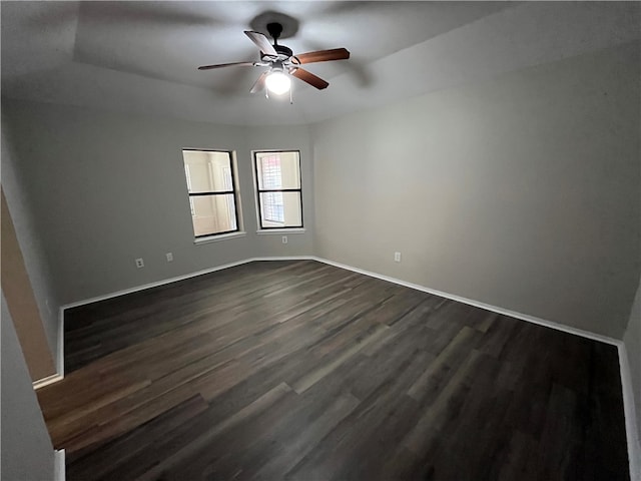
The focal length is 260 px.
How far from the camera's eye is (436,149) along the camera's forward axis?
10.1 ft

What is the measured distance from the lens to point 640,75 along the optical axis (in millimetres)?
1911

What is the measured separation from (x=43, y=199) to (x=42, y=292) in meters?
1.29

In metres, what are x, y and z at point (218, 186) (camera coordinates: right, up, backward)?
(-2.87, 1.51, -7.44)

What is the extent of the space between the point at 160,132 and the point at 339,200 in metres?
2.72

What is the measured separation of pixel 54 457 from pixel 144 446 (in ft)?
1.31

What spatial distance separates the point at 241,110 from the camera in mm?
3996

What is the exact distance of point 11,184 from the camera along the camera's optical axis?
2127mm

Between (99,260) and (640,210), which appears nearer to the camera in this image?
(640,210)

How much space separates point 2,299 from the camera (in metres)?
1.10

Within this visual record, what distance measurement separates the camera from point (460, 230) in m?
3.04

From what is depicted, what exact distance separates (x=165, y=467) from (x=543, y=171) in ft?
11.6

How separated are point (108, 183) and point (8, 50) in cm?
157

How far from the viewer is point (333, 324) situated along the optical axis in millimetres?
2717

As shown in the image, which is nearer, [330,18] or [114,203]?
[330,18]

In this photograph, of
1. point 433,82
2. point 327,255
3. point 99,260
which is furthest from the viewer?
point 327,255

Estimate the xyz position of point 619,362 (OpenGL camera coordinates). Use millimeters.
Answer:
(2352, -957, -2072)

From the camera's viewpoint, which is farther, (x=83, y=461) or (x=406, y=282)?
(x=406, y=282)

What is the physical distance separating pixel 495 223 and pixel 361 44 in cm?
222

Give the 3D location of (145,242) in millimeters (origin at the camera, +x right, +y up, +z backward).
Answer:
(-2458, -21, -3705)

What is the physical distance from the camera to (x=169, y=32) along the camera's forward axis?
84.0 inches

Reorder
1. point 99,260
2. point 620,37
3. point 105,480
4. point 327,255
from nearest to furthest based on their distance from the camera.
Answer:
1. point 105,480
2. point 620,37
3. point 99,260
4. point 327,255

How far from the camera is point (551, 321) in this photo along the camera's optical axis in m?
2.57
